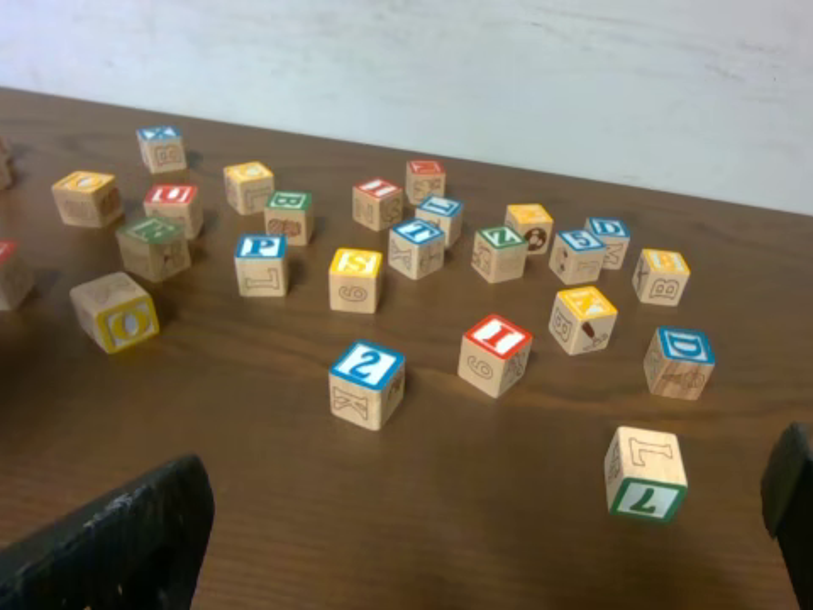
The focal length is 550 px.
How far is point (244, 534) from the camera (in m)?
0.233
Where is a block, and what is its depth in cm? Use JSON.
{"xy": [370, 370], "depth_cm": 27.9}
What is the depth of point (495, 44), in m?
0.530
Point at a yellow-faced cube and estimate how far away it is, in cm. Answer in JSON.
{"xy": [112, 304], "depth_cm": 29.4}
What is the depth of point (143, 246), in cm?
34.9
